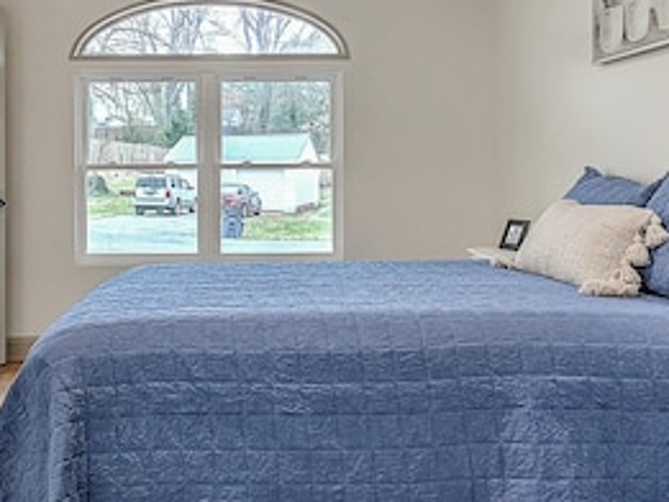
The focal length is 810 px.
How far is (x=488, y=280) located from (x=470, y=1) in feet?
8.08

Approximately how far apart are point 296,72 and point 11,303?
2.12 metres

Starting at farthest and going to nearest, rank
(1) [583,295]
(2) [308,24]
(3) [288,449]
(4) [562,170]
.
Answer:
1. (2) [308,24]
2. (4) [562,170]
3. (1) [583,295]
4. (3) [288,449]

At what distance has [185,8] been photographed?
452 centimetres

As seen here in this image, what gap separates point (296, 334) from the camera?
6.32 feet

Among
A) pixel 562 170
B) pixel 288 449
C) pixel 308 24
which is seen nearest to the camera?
pixel 288 449

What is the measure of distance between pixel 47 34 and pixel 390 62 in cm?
199

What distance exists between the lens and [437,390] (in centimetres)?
191

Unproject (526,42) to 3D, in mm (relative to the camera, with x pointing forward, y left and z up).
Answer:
(4164, -960, 1075)

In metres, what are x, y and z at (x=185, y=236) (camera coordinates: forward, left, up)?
(4.68, 0.89, 0.09)

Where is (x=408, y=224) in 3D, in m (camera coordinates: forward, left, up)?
(4.73, -0.41, 0.17)

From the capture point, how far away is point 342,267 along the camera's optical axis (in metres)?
3.01

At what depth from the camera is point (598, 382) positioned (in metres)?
1.94

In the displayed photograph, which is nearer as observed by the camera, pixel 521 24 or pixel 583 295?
pixel 583 295

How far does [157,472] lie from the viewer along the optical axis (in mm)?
1840

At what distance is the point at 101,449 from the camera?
1.82 m

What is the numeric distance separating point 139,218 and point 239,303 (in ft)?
8.70

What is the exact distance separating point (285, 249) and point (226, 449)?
2928mm

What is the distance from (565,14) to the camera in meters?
3.69

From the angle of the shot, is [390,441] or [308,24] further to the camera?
[308,24]

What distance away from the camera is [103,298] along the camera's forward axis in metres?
2.22

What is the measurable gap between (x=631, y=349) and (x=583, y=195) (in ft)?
4.22
